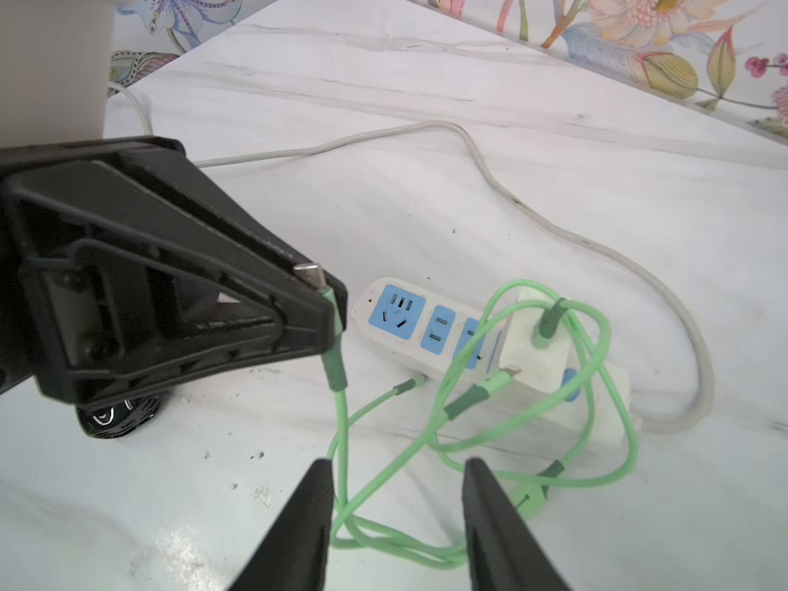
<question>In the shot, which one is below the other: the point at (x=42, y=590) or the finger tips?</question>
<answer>The point at (x=42, y=590).</answer>
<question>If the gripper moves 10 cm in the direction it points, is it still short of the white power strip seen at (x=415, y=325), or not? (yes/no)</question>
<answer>Yes.</answer>
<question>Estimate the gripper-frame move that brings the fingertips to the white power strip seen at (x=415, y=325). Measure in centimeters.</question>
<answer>1 cm to the right / 6 cm down / 16 cm forward.</answer>
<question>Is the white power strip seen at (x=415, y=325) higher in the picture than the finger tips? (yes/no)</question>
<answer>Yes.</answer>
